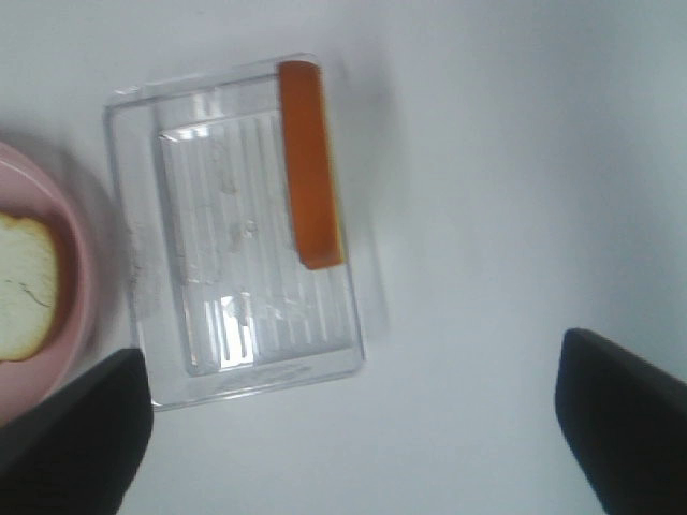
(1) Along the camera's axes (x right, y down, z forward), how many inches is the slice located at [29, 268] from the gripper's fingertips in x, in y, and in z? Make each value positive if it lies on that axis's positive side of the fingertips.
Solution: (-7.9, -0.5, 8.9)
